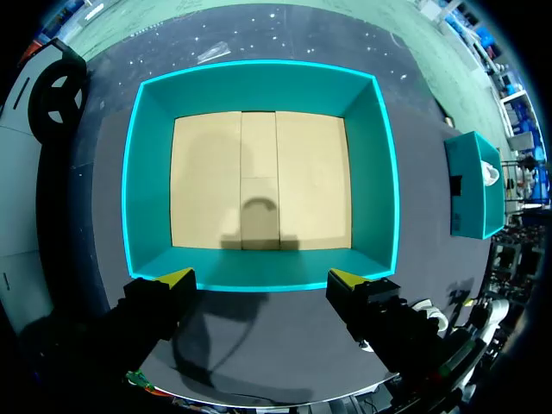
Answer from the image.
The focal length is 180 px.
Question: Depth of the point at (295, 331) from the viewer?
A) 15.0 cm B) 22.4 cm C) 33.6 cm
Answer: C

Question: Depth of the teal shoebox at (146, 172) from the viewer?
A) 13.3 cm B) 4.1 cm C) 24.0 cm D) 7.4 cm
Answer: C

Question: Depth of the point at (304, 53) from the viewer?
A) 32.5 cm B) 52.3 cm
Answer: A

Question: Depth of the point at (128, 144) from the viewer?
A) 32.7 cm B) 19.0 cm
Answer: B

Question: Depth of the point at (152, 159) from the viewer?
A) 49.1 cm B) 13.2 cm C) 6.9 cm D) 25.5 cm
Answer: D

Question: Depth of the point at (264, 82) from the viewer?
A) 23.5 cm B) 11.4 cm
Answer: A

